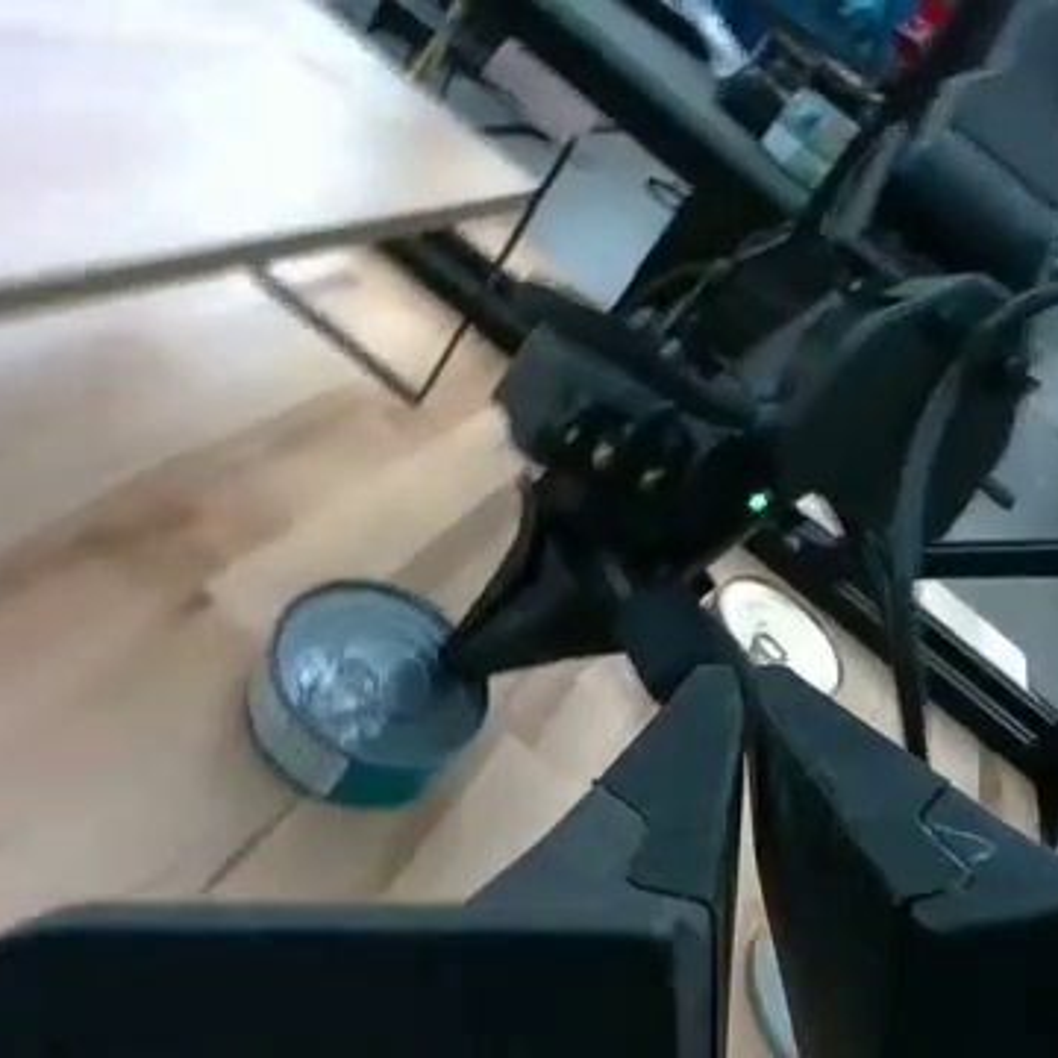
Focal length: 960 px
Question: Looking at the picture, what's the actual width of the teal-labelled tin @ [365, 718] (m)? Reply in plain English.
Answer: From the image, the width of the teal-labelled tin @ [365, 718] is estimated at 0.081 metres.

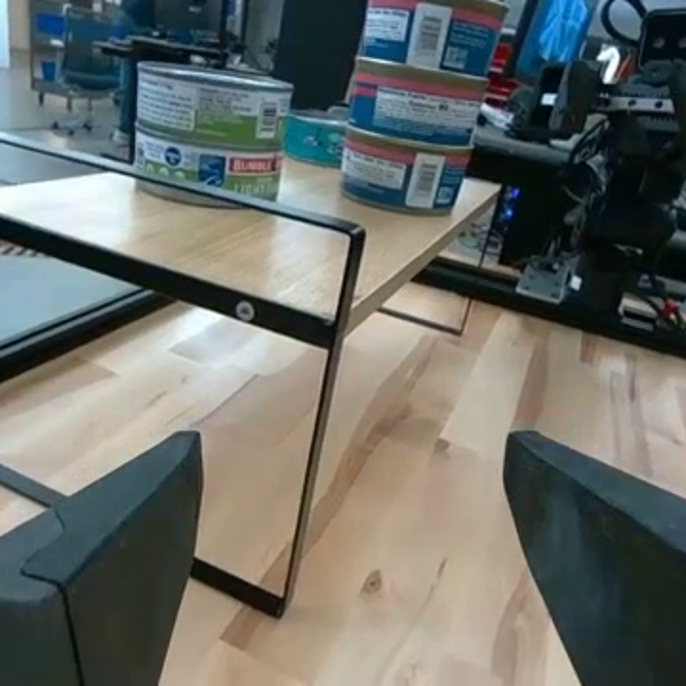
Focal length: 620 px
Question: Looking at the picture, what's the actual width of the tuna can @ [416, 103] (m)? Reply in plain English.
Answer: From the image, the width of the tuna can @ [416, 103] is estimated at 0.039 metres.

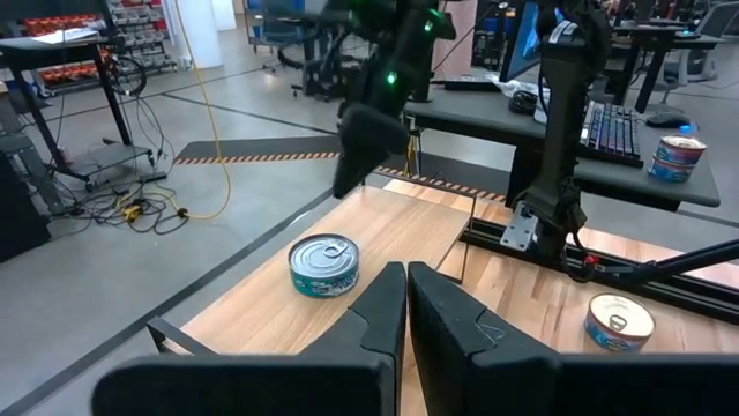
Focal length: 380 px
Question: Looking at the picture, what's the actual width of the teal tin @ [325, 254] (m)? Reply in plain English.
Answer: From the image, the width of the teal tin @ [325, 254] is estimated at 0.079 metres.

